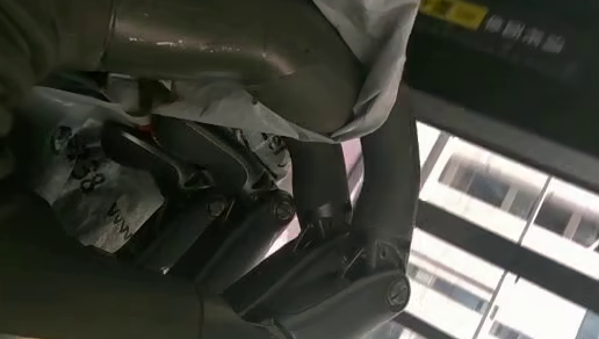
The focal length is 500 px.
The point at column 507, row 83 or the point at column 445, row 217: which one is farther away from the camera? point at column 445, row 217
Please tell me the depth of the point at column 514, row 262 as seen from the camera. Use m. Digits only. 2.80
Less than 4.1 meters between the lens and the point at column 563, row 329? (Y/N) Y
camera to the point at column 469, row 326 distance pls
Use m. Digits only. 2.73
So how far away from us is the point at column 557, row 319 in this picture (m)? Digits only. 2.60
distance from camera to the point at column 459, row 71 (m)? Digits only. 0.37
